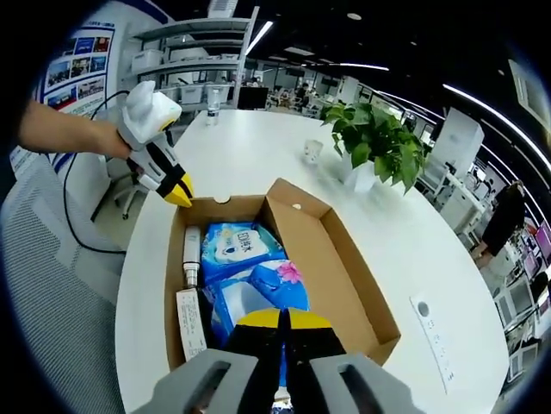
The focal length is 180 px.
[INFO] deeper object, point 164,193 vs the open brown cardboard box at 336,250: open brown cardboard box at 336,250
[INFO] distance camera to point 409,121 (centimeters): 413.1
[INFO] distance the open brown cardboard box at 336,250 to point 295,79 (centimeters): 643.2
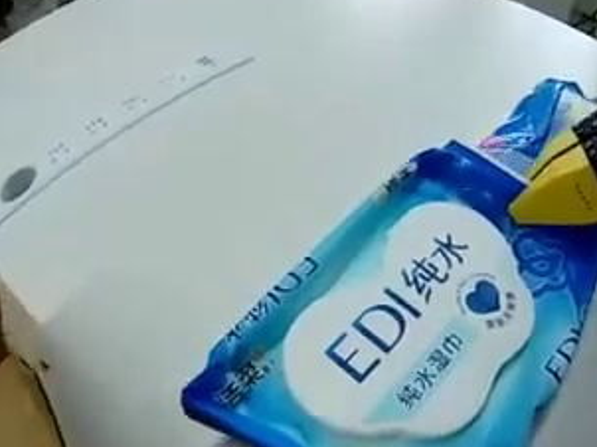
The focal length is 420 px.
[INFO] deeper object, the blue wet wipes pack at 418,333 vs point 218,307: point 218,307
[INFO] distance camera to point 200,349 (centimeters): 19.9
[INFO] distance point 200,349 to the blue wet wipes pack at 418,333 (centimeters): 11.2
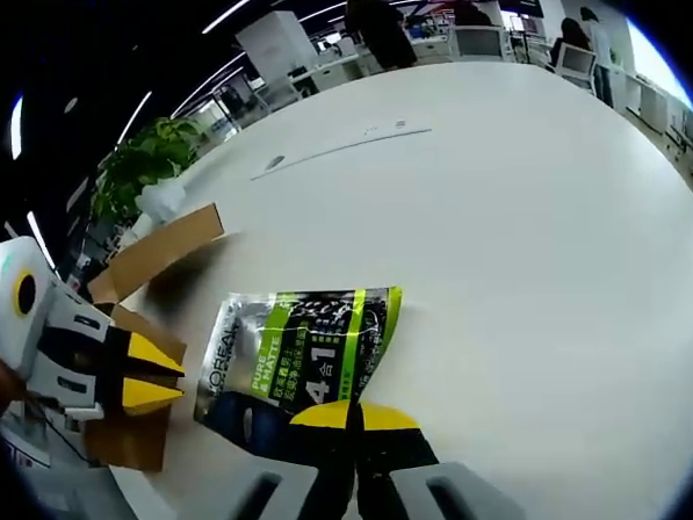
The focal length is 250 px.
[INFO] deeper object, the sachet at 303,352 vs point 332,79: point 332,79
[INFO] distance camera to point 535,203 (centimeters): 14.8
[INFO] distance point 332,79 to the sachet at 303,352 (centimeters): 311.3
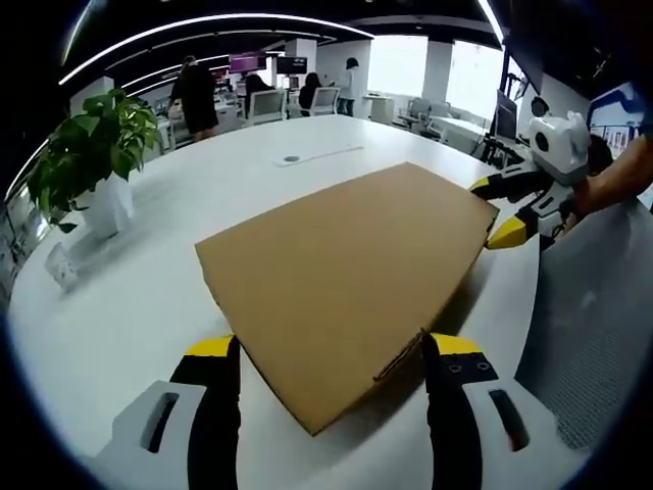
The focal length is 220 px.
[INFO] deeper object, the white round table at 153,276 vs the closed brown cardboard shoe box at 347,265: white round table
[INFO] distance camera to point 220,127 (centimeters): 236.6
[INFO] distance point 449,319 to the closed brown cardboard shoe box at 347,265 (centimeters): 16.0
